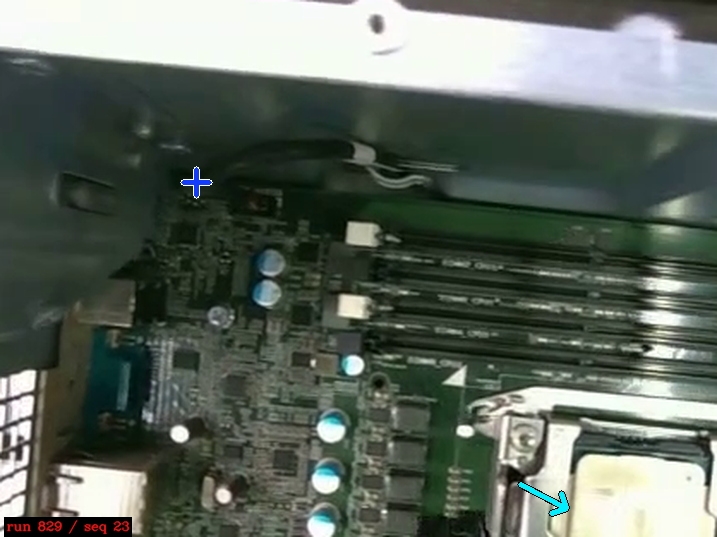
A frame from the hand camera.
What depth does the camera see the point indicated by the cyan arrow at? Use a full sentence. The distance from the camera to the point indicated by the cyan arrow is 0.195 metres.
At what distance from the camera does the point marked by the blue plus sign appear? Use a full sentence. From the viewpoint of this photo, the point marked by the blue plus sign is 0.211 metres away.
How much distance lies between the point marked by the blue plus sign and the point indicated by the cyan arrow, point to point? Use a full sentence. Measured in 3D, the distance from the point marked by the blue plus sign to the point indicated by the cyan arrow is 0.147 metres.
